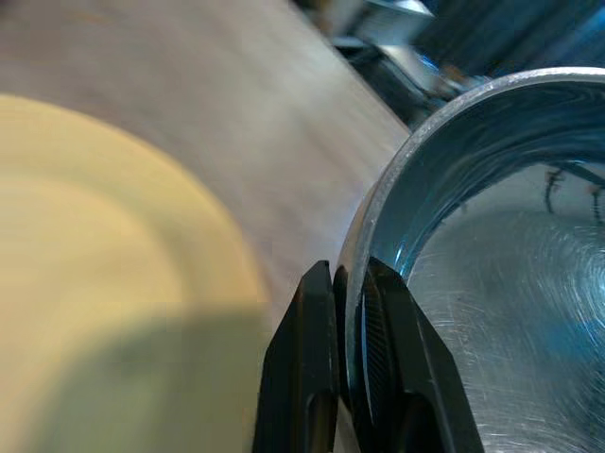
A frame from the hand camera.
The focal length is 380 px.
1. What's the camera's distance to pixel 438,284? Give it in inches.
5
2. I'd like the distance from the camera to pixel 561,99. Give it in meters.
0.13
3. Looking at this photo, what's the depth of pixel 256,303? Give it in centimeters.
16
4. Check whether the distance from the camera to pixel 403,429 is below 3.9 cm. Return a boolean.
False
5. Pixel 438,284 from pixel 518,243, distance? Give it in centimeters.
4
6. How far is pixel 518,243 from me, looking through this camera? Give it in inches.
6
